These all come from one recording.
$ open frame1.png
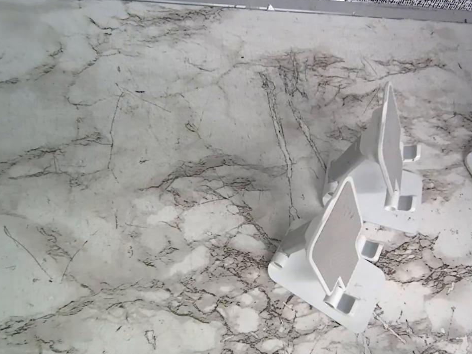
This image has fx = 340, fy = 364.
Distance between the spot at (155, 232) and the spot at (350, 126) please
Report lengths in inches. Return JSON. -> {"value_in": 9.4}
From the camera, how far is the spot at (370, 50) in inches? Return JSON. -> {"value_in": 16.9}
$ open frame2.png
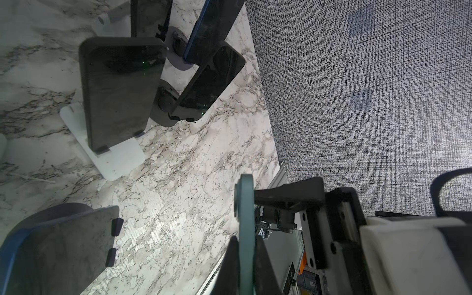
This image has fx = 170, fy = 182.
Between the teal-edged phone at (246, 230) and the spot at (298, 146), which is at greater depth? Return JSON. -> {"value": "spot at (298, 146)"}
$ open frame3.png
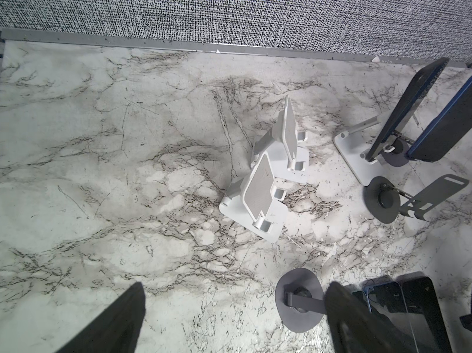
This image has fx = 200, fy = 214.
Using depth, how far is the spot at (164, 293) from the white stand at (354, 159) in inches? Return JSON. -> {"value_in": 16.0}
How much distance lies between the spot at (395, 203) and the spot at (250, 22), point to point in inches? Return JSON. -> {"value_in": 17.9}
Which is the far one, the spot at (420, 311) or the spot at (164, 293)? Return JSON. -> {"value": "spot at (420, 311)"}
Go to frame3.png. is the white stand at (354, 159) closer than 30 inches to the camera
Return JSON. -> {"value": true}
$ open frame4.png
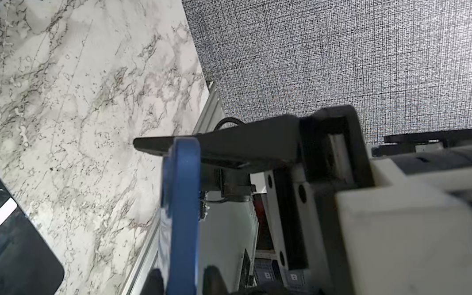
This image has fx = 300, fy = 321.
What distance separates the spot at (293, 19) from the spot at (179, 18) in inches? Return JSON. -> {"value_in": 10.6}
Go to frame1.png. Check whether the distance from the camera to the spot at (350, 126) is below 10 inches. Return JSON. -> {"value": false}
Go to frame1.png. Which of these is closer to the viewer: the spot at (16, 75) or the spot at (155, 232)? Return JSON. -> {"value": "spot at (155, 232)"}
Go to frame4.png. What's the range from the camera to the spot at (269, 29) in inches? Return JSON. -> {"value_in": 28.7}
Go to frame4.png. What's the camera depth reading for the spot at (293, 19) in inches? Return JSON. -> {"value_in": 28.0}
